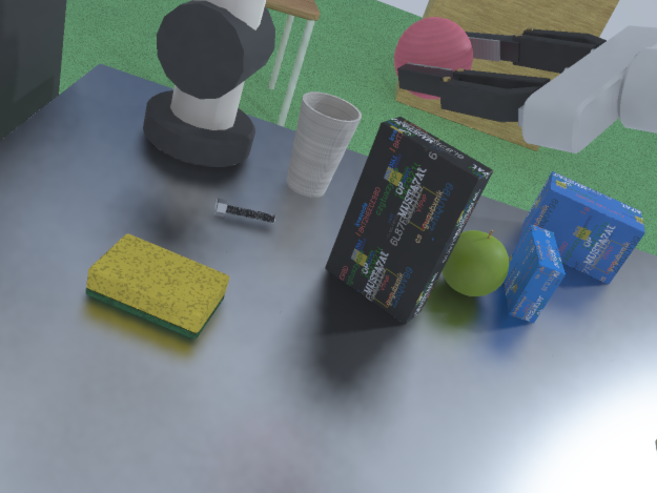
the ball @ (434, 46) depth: 17.9in
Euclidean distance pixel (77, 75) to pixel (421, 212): 85.8in
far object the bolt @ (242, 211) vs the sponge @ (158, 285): the bolt
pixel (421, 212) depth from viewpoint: 22.9in
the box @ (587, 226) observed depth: 31.9in
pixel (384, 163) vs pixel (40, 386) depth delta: 5.5in
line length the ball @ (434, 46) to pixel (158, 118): 15.2in
